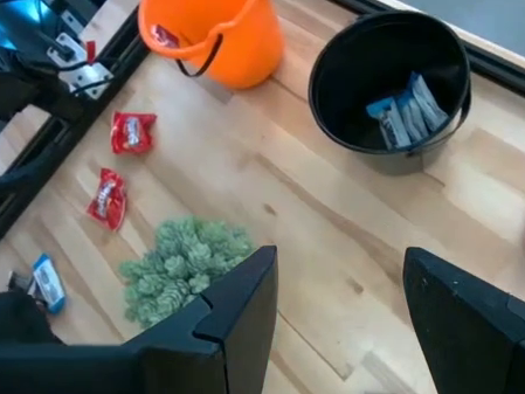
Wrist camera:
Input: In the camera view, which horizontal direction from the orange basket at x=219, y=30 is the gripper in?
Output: Right
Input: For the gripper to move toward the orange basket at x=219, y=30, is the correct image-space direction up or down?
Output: Up
